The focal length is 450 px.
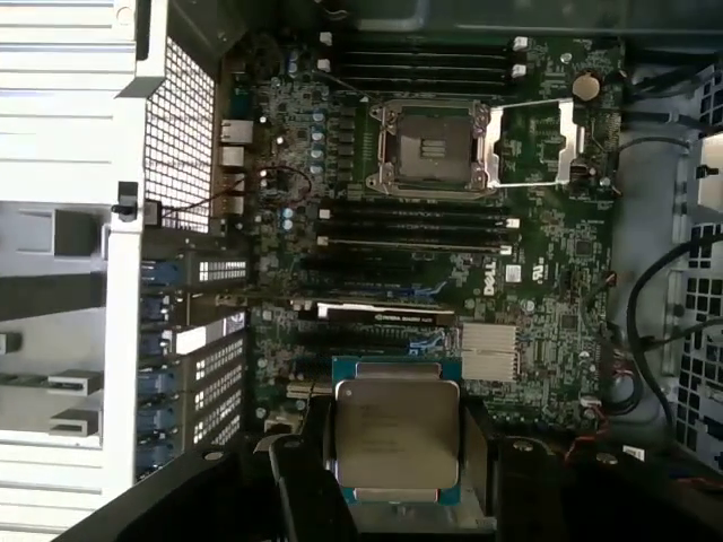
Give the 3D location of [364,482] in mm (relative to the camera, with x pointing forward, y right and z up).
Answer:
(156, 1, -72)

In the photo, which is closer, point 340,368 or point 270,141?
point 340,368

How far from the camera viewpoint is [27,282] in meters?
0.308

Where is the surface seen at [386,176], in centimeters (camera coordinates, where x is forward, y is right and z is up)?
(35.4, 1.9, 7.9)

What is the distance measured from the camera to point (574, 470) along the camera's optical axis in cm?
10.8

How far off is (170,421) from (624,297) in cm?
34.9

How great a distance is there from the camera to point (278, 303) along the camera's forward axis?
306 mm

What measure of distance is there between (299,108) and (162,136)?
0.138 m

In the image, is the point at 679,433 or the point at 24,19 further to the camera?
the point at 24,19

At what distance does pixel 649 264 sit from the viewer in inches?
14.27

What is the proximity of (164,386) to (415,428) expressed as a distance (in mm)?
163

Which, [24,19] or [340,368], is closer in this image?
[340,368]

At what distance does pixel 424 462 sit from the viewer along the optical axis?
0.154 metres

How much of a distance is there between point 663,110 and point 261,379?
396 mm

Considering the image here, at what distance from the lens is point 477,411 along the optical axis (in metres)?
0.144

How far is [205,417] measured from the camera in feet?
0.948

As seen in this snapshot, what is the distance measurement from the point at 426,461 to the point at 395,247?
22.1cm

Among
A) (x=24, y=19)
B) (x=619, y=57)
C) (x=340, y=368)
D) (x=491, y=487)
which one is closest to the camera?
(x=491, y=487)

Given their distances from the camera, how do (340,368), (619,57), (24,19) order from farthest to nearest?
(24,19)
(619,57)
(340,368)

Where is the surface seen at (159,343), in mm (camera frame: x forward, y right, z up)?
(252, -115, -38)

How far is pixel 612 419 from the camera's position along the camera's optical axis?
0.358 m

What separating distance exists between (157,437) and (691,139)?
437mm

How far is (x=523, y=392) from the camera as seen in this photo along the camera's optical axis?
1.172 feet
